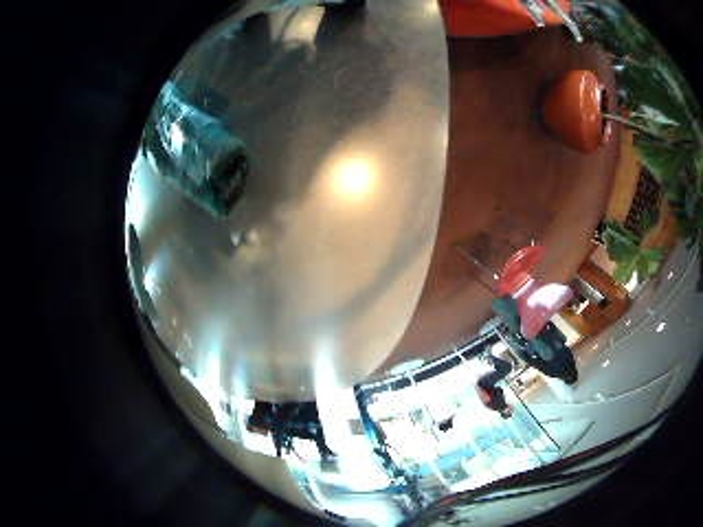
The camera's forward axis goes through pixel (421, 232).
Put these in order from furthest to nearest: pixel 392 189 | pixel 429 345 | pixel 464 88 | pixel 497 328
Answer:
pixel 497 328 → pixel 429 345 → pixel 464 88 → pixel 392 189

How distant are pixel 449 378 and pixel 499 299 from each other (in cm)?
188.1

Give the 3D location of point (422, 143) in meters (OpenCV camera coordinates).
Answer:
(0.000, -0.038, 0.065)

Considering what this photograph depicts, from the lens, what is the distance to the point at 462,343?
8.651ft

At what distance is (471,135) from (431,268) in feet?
3.168

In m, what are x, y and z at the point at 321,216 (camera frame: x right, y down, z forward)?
(-0.042, -0.007, 0.063)

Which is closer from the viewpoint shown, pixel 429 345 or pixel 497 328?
pixel 429 345

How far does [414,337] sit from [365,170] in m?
2.126

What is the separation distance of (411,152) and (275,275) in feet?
0.293

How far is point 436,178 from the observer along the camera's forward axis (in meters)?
0.076

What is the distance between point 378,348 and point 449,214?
98.4 cm

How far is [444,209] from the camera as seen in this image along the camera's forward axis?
3.384 feet

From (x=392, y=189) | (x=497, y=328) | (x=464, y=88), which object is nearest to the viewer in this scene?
(x=392, y=189)

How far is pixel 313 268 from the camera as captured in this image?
0.235 feet

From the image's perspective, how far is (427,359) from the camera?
2416mm

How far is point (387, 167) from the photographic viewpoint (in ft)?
0.212

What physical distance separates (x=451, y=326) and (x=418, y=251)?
2277 millimetres

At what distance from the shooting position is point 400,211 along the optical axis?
7.6cm

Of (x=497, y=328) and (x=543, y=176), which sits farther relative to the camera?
(x=497, y=328)

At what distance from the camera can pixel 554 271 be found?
2.666 meters

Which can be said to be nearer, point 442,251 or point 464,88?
point 464,88

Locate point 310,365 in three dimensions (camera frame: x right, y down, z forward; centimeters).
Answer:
(-10.9, 13.1, 11.1)

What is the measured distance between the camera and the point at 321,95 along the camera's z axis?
41mm
